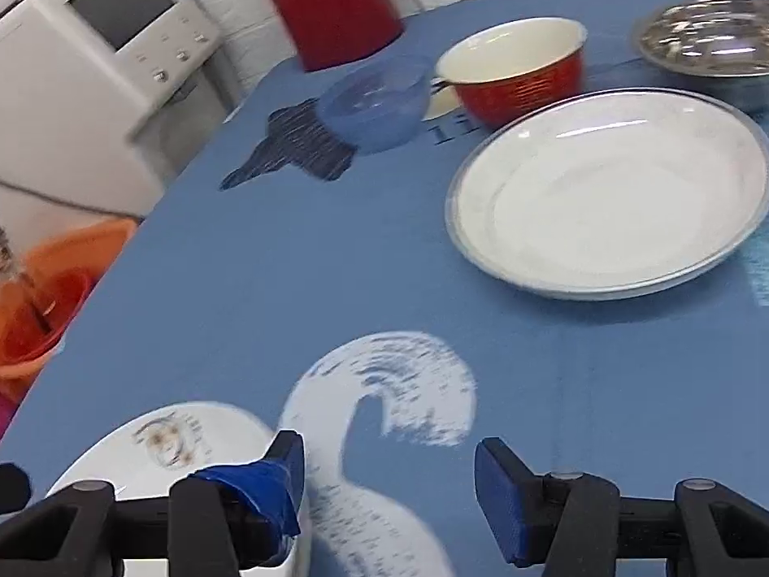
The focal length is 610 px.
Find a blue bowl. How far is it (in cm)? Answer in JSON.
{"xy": [370, 123], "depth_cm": 44.9}
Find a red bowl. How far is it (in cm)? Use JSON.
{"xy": [523, 46], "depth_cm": 43.7}
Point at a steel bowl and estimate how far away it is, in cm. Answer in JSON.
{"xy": [745, 50], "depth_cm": 35.2}
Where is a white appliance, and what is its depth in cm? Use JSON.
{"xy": [67, 116], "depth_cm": 67.9}
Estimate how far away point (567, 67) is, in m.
0.370
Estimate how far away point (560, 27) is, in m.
0.409
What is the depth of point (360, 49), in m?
0.680
